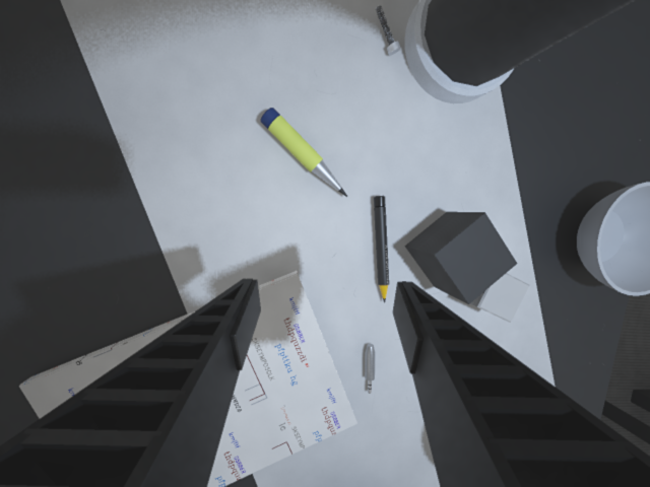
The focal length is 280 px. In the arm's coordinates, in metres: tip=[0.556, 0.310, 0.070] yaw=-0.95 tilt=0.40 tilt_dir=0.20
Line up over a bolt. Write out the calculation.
Bolt: pixel (387, 31)
Spot straight below the gripper: (305, 257)
Error right in the image ≈ 0.060 m
Error up in the image ≈ 0.173 m
Image right, in the arm's axes = (cos(yaw), sin(yaw)) = (cos(-0.95), sin(-0.95)) = (0.582, -0.813)
Image up, in the arm's axes = (-sin(yaw), cos(yaw)) = (0.813, 0.582)
Move = error right · image right + error up · image up = 0.060 · (0.582, -0.813) + 0.173 · (0.813, 0.582) = (0.176, 0.052) m
New position = tip + move = (0.556, 0.310) + (0.176, 0.052) = (0.732, 0.362) m
Distance to move = √(0.176² + 0.052²) = 0.184 m
Lined up already (within 0.02 m)? 0.184 ≥ 0.02, so no
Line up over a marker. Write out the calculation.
Marker: pixel (299, 147)
Spot straight below the gripper: (305, 257)
Error right in the image ≈ -0.007 m
Error up in the image ≈ 0.083 m
Image right, in the arm's axes = (cos(yaw), sin(yaw)) = (cos(-0.95), sin(-0.95)) = (0.582, -0.813)
Image up, in the arm's axes = (-sin(yaw), cos(yaw)) = (0.813, 0.582)
Move = error right · image right + error up · image up = -0.007 · (0.582, -0.813) + 0.083 · (0.813, 0.582) = (0.063, 0.054) m
New position = tip + move = (0.556, 0.310) + (0.063, 0.054) = (0.619, 0.364) m
Distance to move = √(0.063² + 0.054²) = 0.083 m
Lined up already (within 0.02 m)? 0.083 ≥ 0.02, so no
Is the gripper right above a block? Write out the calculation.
Block: pixel (503, 297)
Spot straight below the gripper: (305, 257)
Error right in the image ≈ 0.154 m
Error up in the image ≈ -0.028 m
Image right, in the arm's axes = (cos(yaw), sin(yaw)) = (cos(-0.95), sin(-0.95)) = (0.582, -0.813)
Image up, in the arm's axes = (-sin(yaw), cos(yaw)) = (0.813, 0.582)
Move = error right · image right + error up · image up = 0.154 · (0.582, -0.813) + (-0.028) · (0.813, 0.582) = (0.067, -0.141) m
New position = tip + move = (0.556, 0.310) + (0.067, -0.141) = (0.623, 0.169) m
Distance to move = √(0.067² + (-0.141)²) = 0.156 m
Lined up (within 0.02 m)? 0.156 ≥ 0.02, so no
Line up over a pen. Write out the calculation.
Pen: pixel (381, 244)
Spot straight below the gripper: (305, 257)
Error right in the image ≈ 0.060 m
Error up in the image ≈ 0.012 m
Image right, in the arm's axes = (cos(yaw), sin(yaw)) = (cos(-0.95), sin(-0.95)) = (0.582, -0.813)
Image up, in the arm's axes = (-sin(yaw), cos(yaw)) = (0.813, 0.582)
Move = error right · image right + error up · image up = 0.060 · (0.582, -0.813) + 0.012 · (0.813, 0.582) = (0.045, -0.042) m
New position = tip + move = (0.556, 0.310) + (0.045, -0.042) = (0.601, 0.268) m
Distance to move = √(0.045² + (-0.042)²) = 0.062 m
Lined up already (within 0.02 m)? 0.062 ≥ 0.02, so no
